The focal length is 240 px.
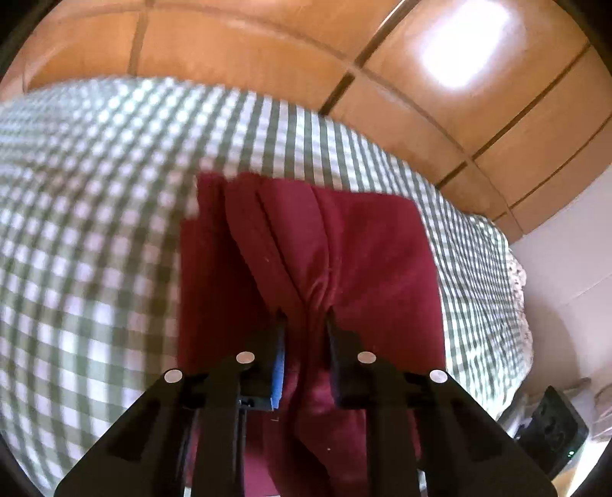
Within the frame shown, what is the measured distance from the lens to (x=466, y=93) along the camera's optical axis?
1.050ft

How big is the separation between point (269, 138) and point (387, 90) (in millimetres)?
250

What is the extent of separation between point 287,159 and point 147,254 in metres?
0.209

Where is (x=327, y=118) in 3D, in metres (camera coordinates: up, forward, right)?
(0.254, 0.390, 0.038)

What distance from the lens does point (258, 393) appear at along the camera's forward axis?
0.212 ft

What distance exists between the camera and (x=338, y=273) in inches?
5.58

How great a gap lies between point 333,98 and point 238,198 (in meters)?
0.325

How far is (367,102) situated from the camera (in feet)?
1.195

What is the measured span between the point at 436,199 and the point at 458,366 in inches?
14.30

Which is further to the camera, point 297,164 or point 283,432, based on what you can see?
point 297,164

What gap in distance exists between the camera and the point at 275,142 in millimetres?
297

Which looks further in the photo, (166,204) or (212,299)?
(166,204)

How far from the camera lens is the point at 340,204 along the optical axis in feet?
0.572

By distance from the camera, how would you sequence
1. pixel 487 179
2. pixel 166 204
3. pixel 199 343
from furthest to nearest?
pixel 487 179 > pixel 166 204 > pixel 199 343

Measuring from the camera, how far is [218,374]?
0.225 ft

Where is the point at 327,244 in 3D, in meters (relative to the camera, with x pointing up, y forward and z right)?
(0.006, 0.148, 0.013)

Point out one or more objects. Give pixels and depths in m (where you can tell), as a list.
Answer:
- green-and-white checked cloth (96, 229)
- wooden panelled wall (344, 57): 0.288 m
- dark red folded garment (337, 260): 0.145 m

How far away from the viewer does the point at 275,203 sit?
152 millimetres
